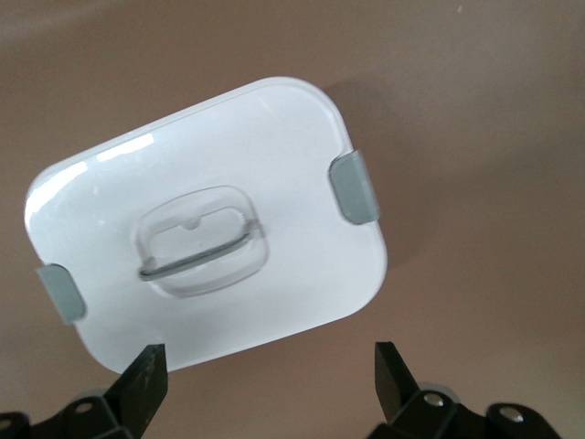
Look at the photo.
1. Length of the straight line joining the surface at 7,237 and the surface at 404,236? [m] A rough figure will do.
approx 0.57 m
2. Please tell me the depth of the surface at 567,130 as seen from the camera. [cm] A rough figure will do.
It's roughly 45 cm from the lens.
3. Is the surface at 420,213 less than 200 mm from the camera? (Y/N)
N.
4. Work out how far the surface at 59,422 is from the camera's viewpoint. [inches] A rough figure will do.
4 in or so.
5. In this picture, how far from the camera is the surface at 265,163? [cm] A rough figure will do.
Around 32 cm.
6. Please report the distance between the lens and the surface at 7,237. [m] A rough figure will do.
It's roughly 0.52 m from the lens.
